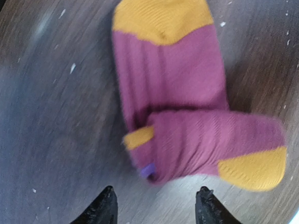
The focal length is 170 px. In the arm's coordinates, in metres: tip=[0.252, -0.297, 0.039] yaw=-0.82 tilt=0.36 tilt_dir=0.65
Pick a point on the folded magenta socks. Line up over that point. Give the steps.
Folded magenta socks: at (180, 116)
Where the gripper would land: (154, 174)
Gap right in the picture: about 0.013 m
Gap up in the picture: about 0.048 m
Picture right, in the arm's axes = (cos(yaw), sin(yaw)) = (cos(-0.82), sin(-0.82)) = (0.682, -0.731)
Picture up, in the arm's axes = (-sin(yaw), cos(yaw)) = (0.731, 0.682)
Move = gap right * picture right + gap up * picture up = 0.013 * (0.682, -0.731) + 0.048 * (0.731, 0.682) = (0.044, 0.023) m
Target = tip + move = (0.252, -0.297) + (0.044, 0.023) = (0.296, -0.274) m
Length of the move = sqrt(0.044^2 + 0.023^2) = 0.050 m
Lined up before the move (within 0.02 m)? 0.050 >= 0.02, so no
